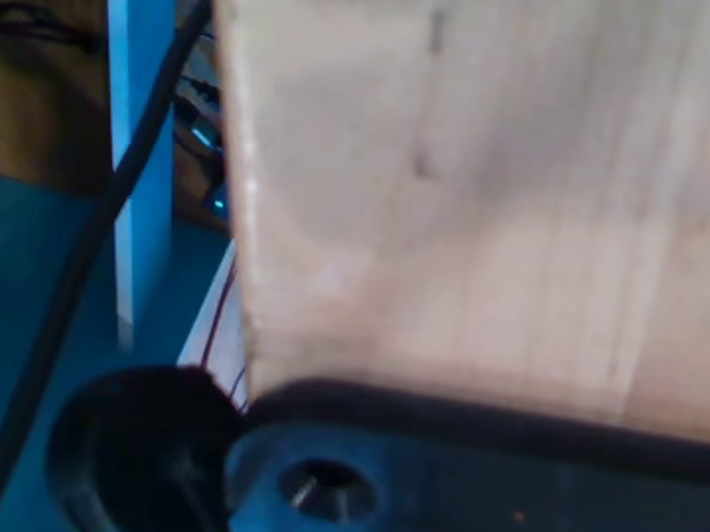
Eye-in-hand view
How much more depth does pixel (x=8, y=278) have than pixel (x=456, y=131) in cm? 131.9
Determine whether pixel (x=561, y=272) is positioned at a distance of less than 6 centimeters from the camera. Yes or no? no
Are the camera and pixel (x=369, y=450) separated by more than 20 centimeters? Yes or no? no
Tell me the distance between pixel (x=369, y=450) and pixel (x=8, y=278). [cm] 135.5
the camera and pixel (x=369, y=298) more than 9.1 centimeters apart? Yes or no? yes
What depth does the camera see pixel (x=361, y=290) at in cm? 12.9
